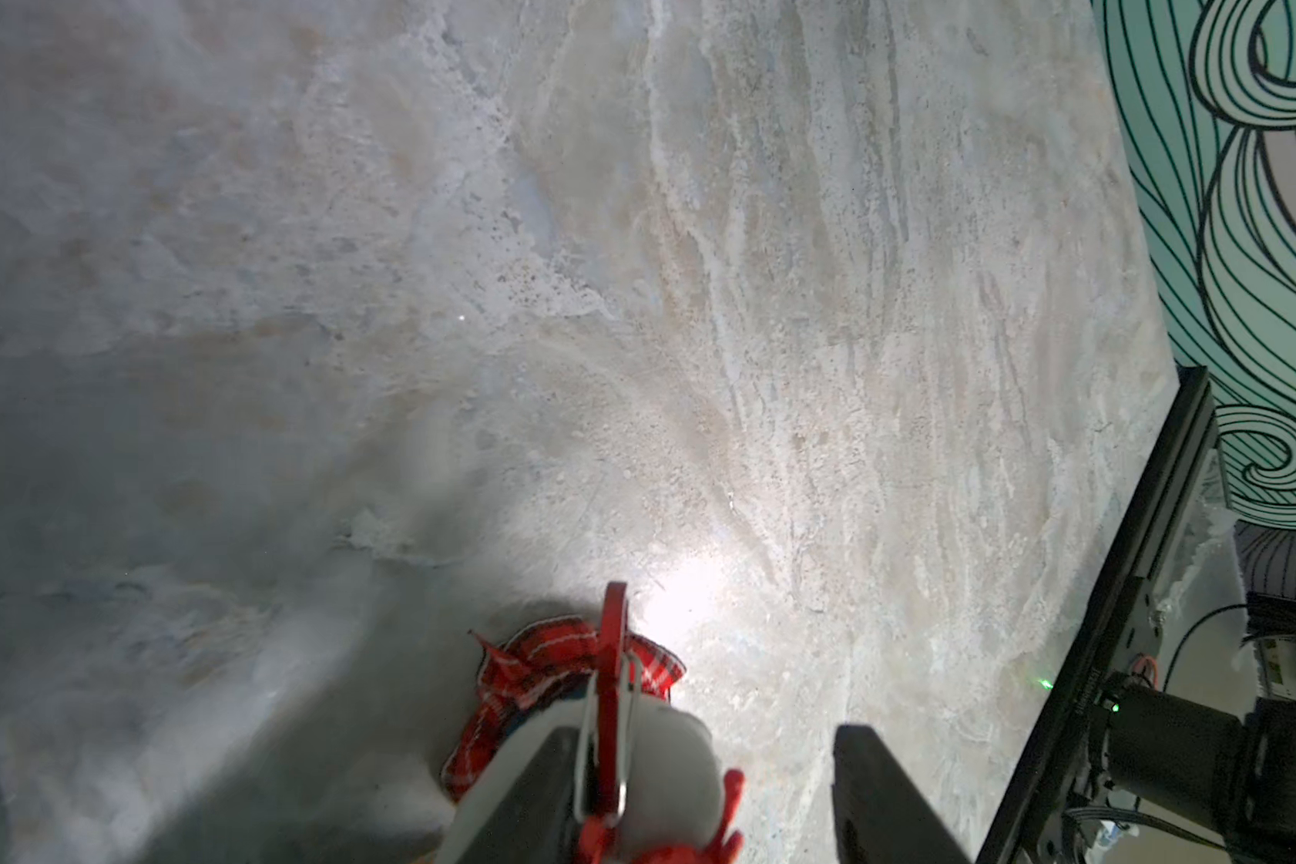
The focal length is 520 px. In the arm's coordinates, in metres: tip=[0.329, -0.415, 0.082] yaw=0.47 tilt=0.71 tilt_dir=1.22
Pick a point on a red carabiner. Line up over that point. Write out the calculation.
Red carabiner: pixel (612, 670)
Going straight down, the gripper lands at: (597, 649)
Offset right in the picture ~ -0.018 m (measured parallel to the ground, though from here the point appears right of the landing spot)
Offset up in the picture ~ 0.016 m (measured parallel to the ground, though from here the point appears below the landing spot)
Picture right, in the arm's axes = (cos(yaw), sin(yaw)) = (cos(0.47), sin(0.47)) = (0.892, 0.453)
Picture up, in the arm's axes = (-sin(yaw), cos(yaw)) = (-0.453, 0.892)
Move = offset right * picture right + offset up * picture up = -0.018 * (0.892, 0.453) + 0.016 * (-0.453, 0.892) = (-0.023, 0.006) m
Target = tip + move = (0.329, -0.415) + (-0.023, 0.006) = (0.306, -0.409) m
Length of the move = sqrt((-0.023)**2 + 0.006**2) = 0.024 m
Lined up before the move (within 0.02 m)? 0.024 >= 0.02, so no
